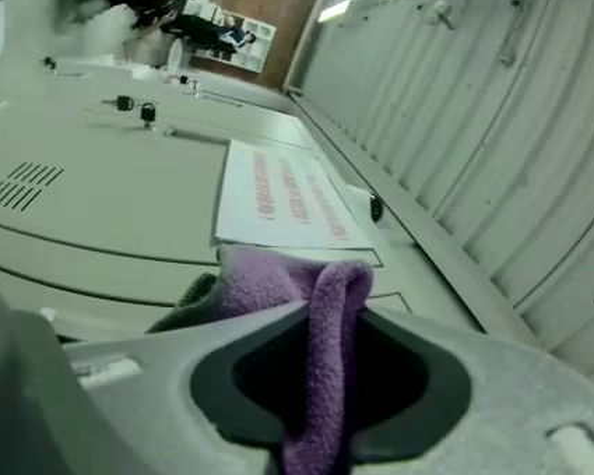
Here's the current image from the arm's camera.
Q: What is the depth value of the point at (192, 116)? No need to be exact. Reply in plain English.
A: About 33 cm.
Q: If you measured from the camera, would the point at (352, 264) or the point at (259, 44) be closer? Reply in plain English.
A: Pretty sure it's the point at (352, 264).
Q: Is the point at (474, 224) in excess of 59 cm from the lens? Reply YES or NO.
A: YES
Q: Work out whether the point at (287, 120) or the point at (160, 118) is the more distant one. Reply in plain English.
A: That's the point at (287, 120).
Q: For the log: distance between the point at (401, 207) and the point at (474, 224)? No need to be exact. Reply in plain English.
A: Approximately 50 cm.
